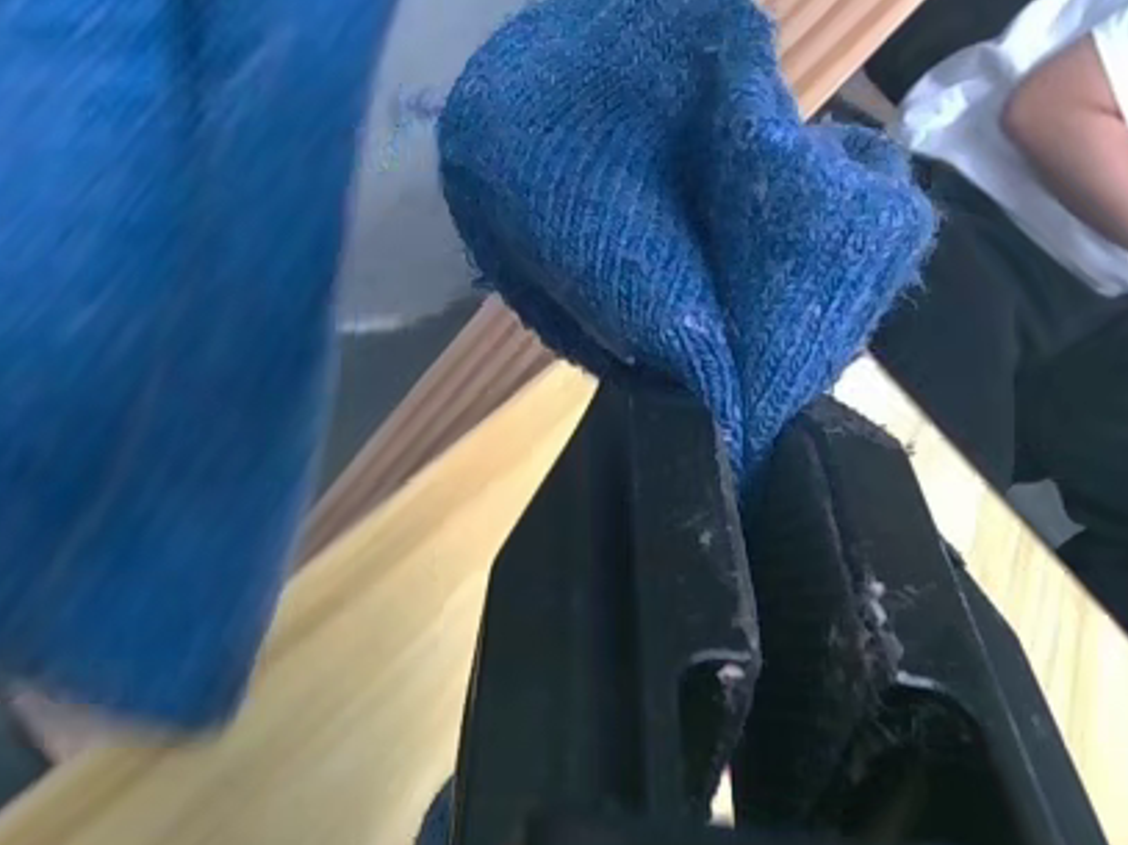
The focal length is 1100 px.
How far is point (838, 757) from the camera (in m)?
0.063
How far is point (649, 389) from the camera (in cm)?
8.1
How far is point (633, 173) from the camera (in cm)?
8.9
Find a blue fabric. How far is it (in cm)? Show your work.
Location: (649, 203)
Endpoints: (539, 332), (794, 103)
Apparent span = sqrt((794 - 539)^2 + (332 - 103)^2) = 343 px
Real span: about 2.9 cm
Depth = focal length * real span / apparent span = 1100 * 2.9 / 343 = 9.3 cm
